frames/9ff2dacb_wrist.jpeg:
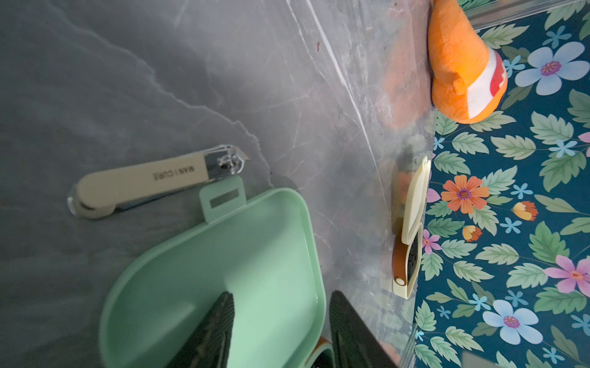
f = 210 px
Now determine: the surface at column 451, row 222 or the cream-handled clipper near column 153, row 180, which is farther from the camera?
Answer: The surface at column 451, row 222
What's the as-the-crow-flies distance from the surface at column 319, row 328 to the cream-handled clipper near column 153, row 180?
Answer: 157 mm
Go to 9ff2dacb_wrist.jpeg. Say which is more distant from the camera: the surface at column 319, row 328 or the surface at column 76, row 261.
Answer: The surface at column 319, row 328
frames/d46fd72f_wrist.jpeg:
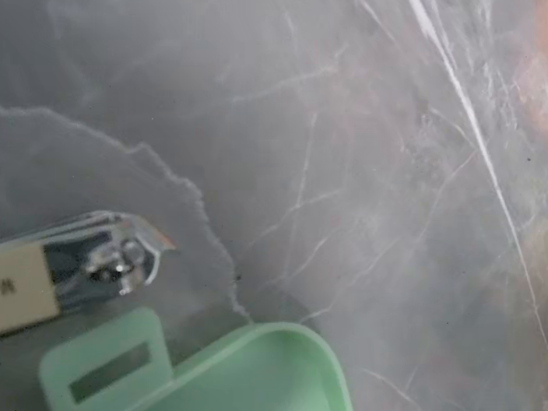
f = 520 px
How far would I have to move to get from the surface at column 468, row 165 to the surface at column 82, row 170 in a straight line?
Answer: 143 mm
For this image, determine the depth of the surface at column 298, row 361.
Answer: 125 mm
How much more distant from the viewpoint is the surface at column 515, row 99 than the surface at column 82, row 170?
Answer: 130 mm
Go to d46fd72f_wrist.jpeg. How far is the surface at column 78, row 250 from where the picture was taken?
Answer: 87 mm
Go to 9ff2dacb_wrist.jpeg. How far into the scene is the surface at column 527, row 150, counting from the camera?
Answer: 440 mm
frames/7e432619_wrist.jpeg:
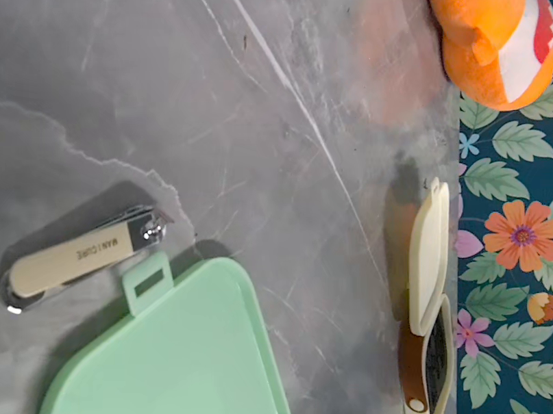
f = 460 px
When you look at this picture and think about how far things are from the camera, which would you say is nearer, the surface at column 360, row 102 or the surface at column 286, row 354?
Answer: The surface at column 286, row 354
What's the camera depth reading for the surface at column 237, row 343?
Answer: 203 mm
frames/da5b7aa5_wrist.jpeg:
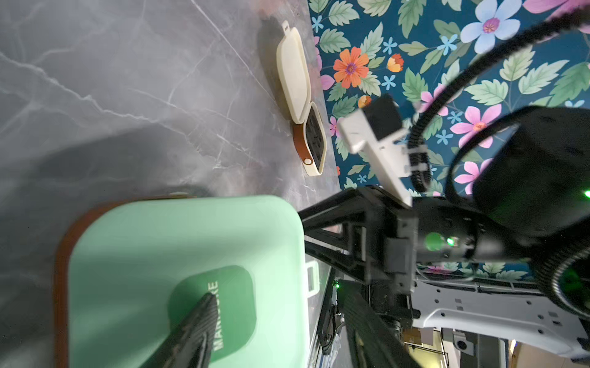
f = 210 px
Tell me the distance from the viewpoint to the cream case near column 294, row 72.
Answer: 300 mm
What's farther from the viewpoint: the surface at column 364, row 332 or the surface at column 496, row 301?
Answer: The surface at column 496, row 301
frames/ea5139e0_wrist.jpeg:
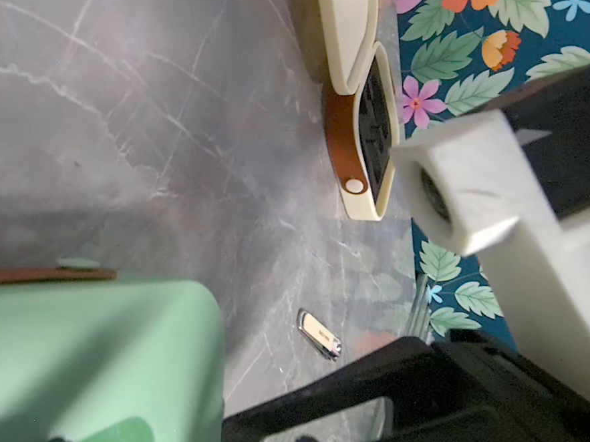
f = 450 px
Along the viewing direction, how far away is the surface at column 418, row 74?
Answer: 601 mm
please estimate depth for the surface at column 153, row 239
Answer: 146 mm
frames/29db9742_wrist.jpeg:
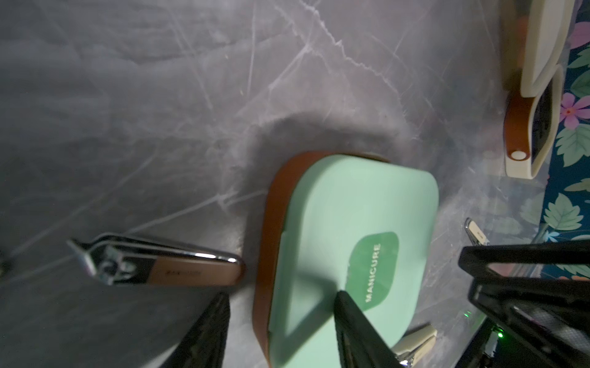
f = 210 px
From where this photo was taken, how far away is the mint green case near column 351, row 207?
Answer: 88 mm
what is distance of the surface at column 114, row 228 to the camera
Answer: 71 mm
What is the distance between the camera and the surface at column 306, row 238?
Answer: 79 mm
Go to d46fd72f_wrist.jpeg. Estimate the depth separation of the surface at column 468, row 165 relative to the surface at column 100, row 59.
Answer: 97 mm
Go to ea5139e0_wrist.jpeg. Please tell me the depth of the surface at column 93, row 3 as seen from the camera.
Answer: 118 mm
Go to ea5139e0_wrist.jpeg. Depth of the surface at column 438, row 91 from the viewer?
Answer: 601 mm
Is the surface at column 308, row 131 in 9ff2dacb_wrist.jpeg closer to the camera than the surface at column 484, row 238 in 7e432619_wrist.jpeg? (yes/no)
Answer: Yes
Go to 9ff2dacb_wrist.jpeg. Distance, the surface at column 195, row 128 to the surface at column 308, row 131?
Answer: 76 mm
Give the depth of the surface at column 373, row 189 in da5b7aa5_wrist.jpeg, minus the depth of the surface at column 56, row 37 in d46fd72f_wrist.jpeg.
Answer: 93 mm
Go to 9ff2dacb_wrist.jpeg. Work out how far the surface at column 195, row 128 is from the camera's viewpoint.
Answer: 85 mm
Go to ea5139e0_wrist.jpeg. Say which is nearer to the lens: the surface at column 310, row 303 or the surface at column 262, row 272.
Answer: The surface at column 262, row 272
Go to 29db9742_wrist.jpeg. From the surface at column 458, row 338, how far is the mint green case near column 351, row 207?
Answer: 334 mm
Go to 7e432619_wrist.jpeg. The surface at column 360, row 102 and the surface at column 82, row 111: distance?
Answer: 232 mm
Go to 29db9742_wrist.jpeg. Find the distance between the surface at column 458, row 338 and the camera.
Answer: 276 mm
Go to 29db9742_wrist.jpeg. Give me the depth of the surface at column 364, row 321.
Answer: 73 mm
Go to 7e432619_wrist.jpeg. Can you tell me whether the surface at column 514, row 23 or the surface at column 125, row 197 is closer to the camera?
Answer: The surface at column 125, row 197
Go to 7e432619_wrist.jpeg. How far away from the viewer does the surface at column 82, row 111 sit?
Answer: 135 mm
